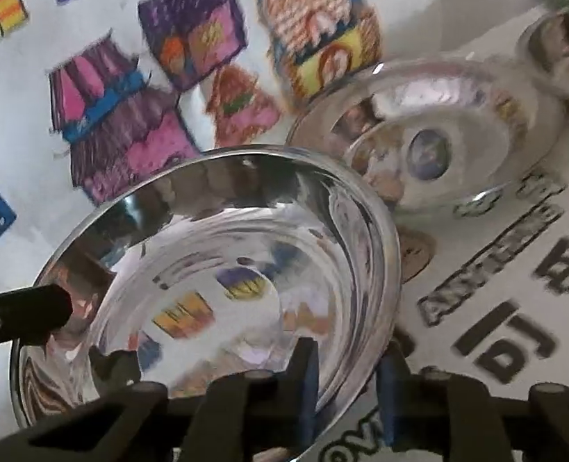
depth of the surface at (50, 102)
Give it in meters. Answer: about 0.264 m
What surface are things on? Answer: They are on a white surface printed with colorful drawings and dark lettering.
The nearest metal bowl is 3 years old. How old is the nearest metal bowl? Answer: 3 years old
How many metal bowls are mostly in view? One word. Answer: Two
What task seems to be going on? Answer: A gripper seems to be handling a shiny metal bowl.
